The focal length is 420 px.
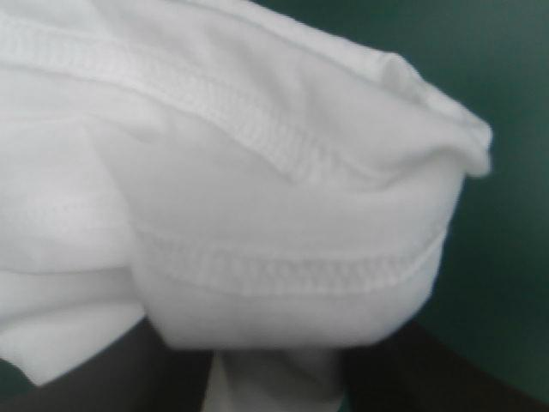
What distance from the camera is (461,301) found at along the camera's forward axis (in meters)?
0.11

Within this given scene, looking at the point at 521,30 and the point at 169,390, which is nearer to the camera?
the point at 169,390

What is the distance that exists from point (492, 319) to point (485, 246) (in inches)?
0.76

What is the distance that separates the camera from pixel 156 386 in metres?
0.07

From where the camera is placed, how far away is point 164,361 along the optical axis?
2.91 inches

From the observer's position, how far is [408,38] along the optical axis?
106mm

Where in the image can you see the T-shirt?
(257,172)

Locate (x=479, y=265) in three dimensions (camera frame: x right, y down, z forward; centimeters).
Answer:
(5.2, 2.0, 10.8)

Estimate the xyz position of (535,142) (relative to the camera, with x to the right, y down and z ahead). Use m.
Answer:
(0.061, -0.010, 0.099)

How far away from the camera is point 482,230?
4.21 inches

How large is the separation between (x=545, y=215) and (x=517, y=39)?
1.64 inches

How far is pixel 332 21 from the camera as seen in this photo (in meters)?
0.11

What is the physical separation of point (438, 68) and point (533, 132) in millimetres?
26

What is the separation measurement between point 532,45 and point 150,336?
4.04 inches

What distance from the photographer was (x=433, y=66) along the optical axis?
0.343ft

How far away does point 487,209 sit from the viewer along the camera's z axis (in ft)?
0.35

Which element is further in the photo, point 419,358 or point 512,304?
point 512,304
